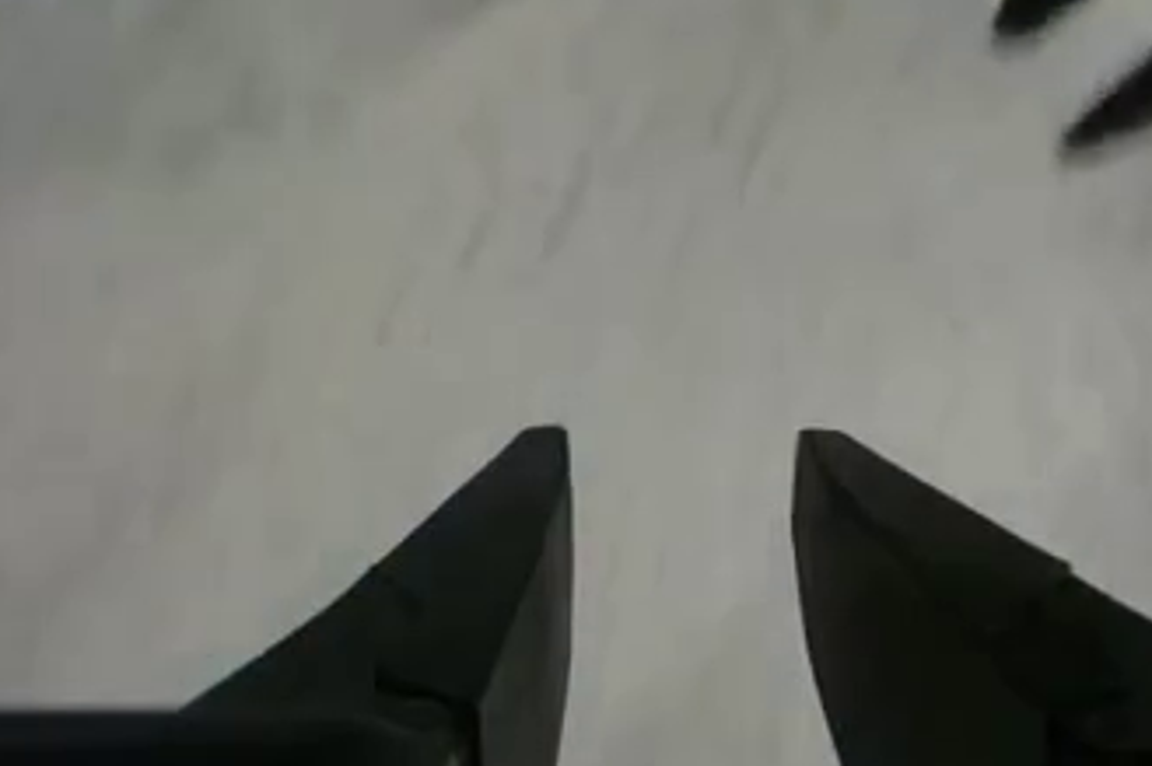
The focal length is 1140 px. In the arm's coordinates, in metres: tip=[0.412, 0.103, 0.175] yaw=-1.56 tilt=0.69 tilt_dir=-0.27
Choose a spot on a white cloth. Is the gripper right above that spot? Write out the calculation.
White cloth: pixel (285, 169)
Spot straight below the gripper: (491, 581)
Offset right in the image ≈ -0.056 m
Offset up in the image ≈ 0.099 m
Image right, in the arm's axes = (cos(yaw), sin(yaw)) = (cos(-1.56), sin(-1.56)) = (0.011, -1.000)
Image up, in the arm's axes = (-sin(yaw), cos(yaw)) = (1.000, 0.011)
Move = offset right × image right + offset up × image up = -0.056 × (0.011, -1.000) + 0.099 × (1.000, 0.011) = (0.098, 0.057) m
Target = tip + move = (0.412, 0.103) + (0.098, 0.057) = (0.510, 0.160) m
Distance to move = √(0.098² + 0.057²) = 0.113 m
Lined up (within 0.02 m)? 0.113 ≥ 0.02, so no
